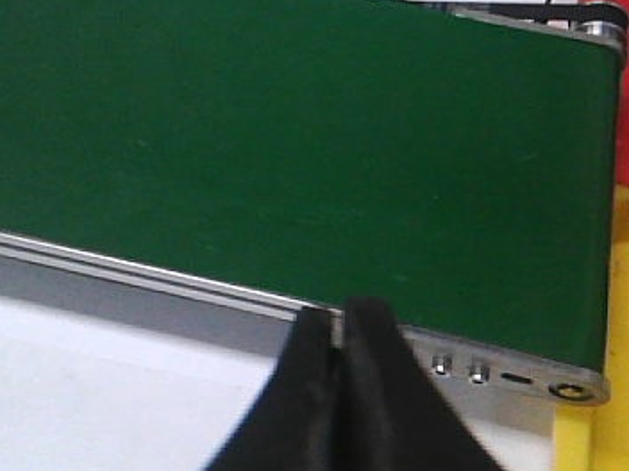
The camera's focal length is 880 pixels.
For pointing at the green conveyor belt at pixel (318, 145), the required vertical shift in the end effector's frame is down.
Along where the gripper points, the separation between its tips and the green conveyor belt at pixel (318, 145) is 23.5 centimeters.
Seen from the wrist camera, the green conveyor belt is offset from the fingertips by 1.1 centimeters to the left.
